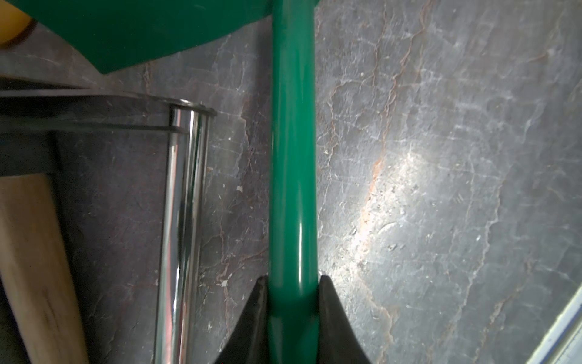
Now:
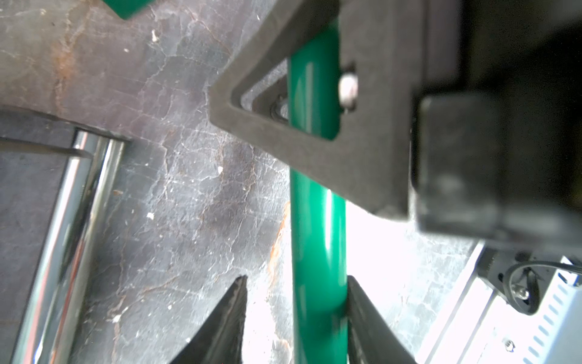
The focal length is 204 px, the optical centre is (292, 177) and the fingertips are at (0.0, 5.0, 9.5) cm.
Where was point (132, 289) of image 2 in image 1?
[233, 257]
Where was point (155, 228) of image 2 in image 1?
[245, 200]
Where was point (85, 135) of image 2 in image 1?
[179, 113]
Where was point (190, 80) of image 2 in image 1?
[258, 41]
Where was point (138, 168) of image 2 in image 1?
[223, 143]
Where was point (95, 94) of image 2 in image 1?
[175, 75]
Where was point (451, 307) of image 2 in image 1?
out of view
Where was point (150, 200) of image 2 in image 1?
[238, 174]
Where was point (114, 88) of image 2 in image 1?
[190, 66]
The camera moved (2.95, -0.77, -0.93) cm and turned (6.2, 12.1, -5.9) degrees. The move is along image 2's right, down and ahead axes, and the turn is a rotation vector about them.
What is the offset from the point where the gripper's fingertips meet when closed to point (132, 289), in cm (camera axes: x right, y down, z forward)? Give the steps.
Same point in image 1: (233, 257)
Lens distortion: small
Without the rotation = (233, 257) rotated by (-6.2, -12.1, 5.9) degrees = (167, 283)
Disparity in x = 167 - 132 = 35 px
Pixels from centre = 167 - 292 = -125 px
Depth = (focal length * move right - pixels from centre * move ahead) / disparity = (204 * 2.95 - (-125) * (-0.93)) / 35 = (601.8 - 116.25) / 35 = 485.55 / 35 = 13.9 cm
Right of the camera: about -11.0 cm
Down from the camera: about 7.2 cm
From the fingertips = (right, down, depth) - fingertips = (-11.0, 7.2, 13.9) - (0.0, 5.0, 9.5) = (-11.0, 2.2, 4.4) cm
If I closed now, would that point be between the fingertips? no
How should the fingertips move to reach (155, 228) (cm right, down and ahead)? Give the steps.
Same point in image 1: (245, 200)
Lens distortion: small
Without the rotation = (245, 200) rotated by (-6.2, -12.1, 5.9) degrees = (192, 218)
Disparity in x = 192 - 155 = 37 px
Pixels from centre = 192 - 292 = -100 px
Depth = (focal length * move right - pixels from centre * move ahead) / disparity = (204 * 2.95 - (-100) * (-0.93)) / 37 = (601.8 - 93) / 37 = 508.8 / 37 = 13.8 cm
Right of the camera: about -9.3 cm
Down from the camera: about 3.3 cm
From the fingertips = (right, down, depth) - fingertips = (-9.3, 3.3, 13.8) - (0.0, 5.0, 9.5) = (-9.3, -1.7, 4.3) cm
If I closed now, would that point be between the fingertips? no
